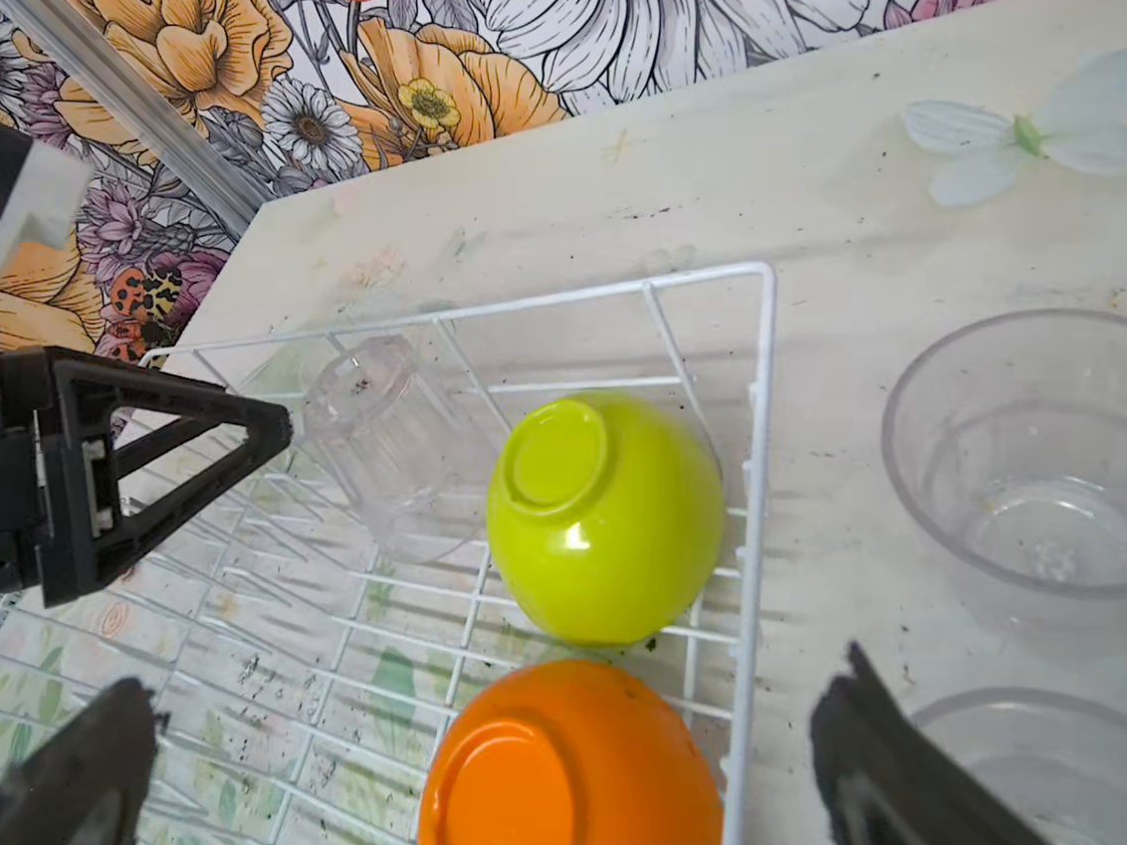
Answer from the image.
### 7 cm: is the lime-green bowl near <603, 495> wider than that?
Yes.

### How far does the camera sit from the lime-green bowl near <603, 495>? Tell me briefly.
It's 26.5 cm away.

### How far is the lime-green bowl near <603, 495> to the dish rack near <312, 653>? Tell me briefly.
My estimate is 24.1 cm.

